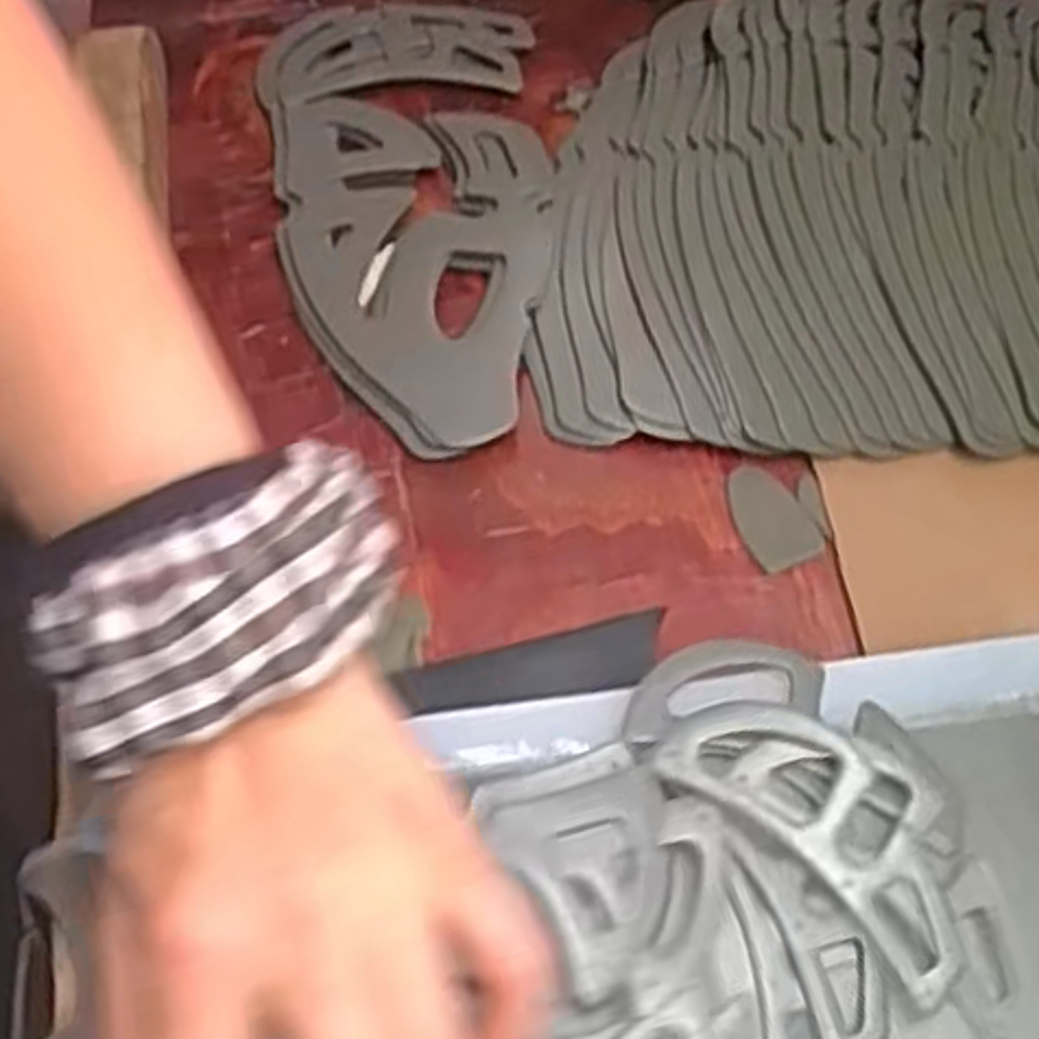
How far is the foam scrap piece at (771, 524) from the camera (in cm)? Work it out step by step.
Endpoints: (766, 468), (766, 573)
True size ~ 3.8 cm
Apparent size = 573 - 468 = 105 px
Focal length ~ 1350 px
Depth = focal length * true size / apparent size = 1350 * 3.8 / 105 = 48.9 cm
